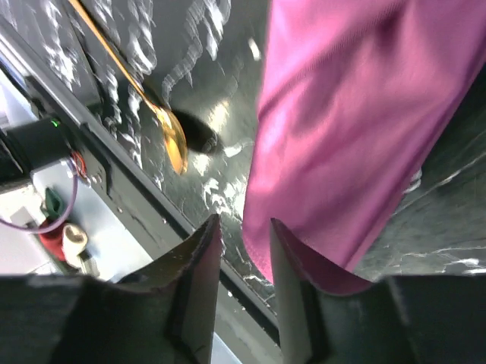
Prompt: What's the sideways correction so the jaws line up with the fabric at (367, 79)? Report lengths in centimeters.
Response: 5.0 to the right

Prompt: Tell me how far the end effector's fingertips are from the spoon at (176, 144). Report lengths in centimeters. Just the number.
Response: 10.4

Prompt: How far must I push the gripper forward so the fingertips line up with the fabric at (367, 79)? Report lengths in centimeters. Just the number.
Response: 2.6

